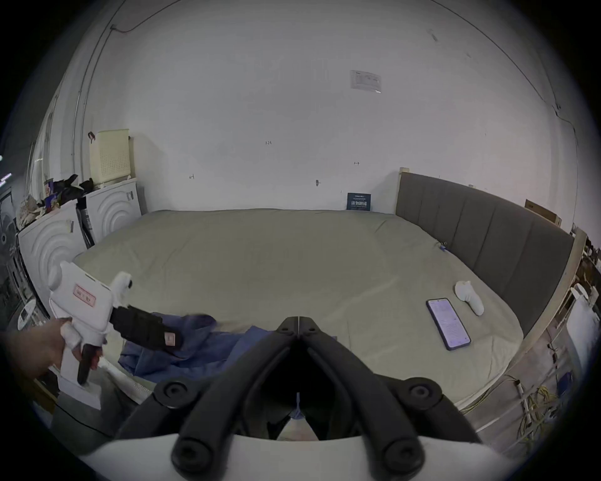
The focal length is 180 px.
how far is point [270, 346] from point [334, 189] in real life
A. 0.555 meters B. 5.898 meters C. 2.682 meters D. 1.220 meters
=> D
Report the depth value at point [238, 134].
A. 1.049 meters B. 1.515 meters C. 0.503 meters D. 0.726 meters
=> A
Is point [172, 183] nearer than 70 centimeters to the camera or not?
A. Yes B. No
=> B
